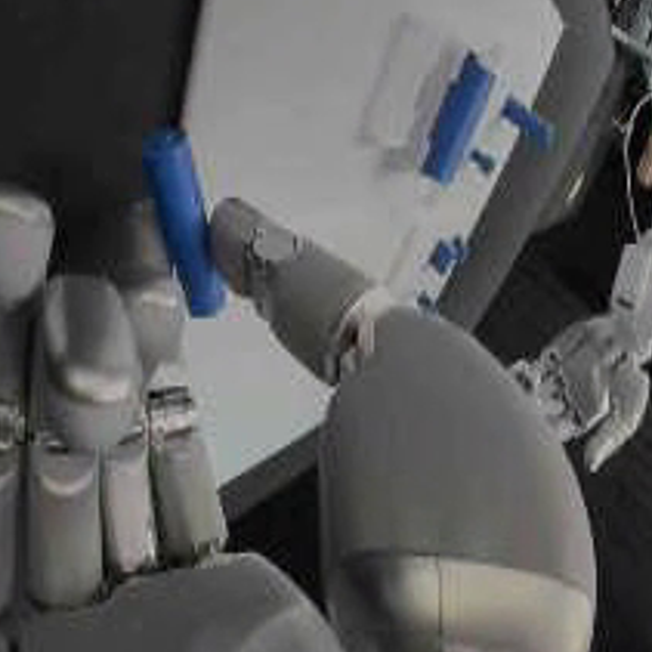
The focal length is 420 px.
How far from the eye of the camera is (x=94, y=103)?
10.9 cm

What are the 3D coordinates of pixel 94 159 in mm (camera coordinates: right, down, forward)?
(-76, -46, 120)

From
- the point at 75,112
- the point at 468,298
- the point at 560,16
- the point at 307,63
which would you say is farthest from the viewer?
the point at 468,298

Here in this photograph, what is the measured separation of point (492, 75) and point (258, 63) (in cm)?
14.6

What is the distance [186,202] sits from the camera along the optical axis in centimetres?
12.0

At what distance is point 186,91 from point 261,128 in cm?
3.9

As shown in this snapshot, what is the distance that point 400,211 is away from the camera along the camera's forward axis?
0.294 m

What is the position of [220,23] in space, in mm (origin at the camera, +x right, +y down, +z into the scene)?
(-32, -83, 123)

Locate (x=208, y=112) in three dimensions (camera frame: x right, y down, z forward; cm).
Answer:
(-4.1, -6.3, 14.0)

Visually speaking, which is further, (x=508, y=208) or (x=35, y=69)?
(x=508, y=208)

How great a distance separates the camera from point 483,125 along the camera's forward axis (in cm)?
31.2

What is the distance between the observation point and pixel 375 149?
0.754 feet

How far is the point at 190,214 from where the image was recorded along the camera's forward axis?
0.404 feet

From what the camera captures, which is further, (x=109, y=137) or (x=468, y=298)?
(x=468, y=298)

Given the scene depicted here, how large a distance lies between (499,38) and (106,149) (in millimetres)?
273

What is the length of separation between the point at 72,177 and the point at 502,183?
18.04 inches

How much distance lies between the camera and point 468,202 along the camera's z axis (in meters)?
0.393

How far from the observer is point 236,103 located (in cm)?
14.6

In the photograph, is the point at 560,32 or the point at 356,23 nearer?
the point at 356,23

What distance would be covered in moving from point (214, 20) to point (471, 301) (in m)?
0.632

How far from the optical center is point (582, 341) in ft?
1.326

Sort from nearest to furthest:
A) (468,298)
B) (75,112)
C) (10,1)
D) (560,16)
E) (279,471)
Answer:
1. (10,1)
2. (75,112)
3. (560,16)
4. (279,471)
5. (468,298)
